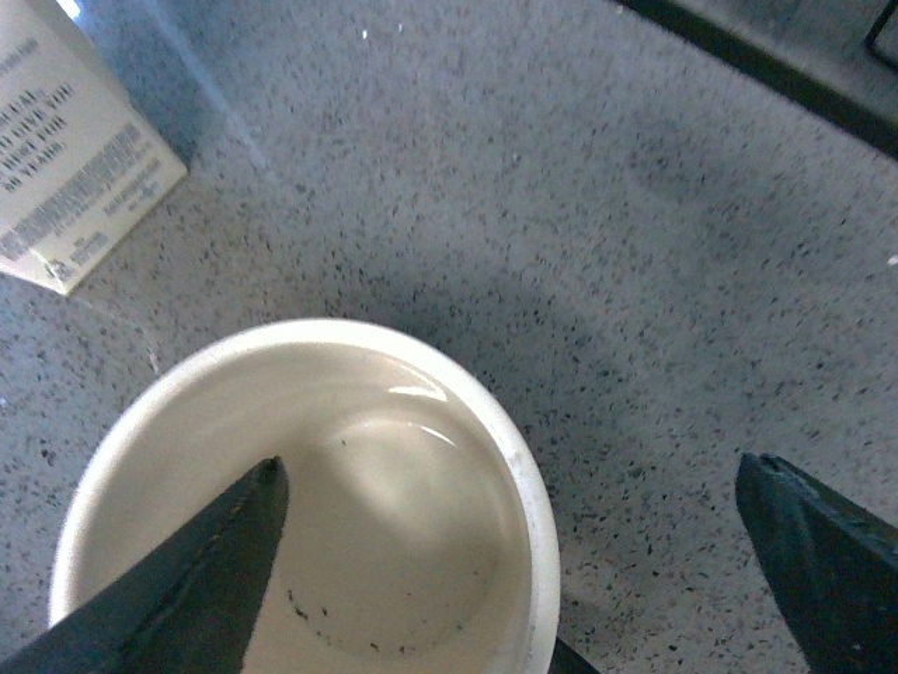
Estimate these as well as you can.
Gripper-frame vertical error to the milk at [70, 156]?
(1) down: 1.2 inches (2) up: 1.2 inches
2
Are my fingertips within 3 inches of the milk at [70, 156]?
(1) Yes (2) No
2
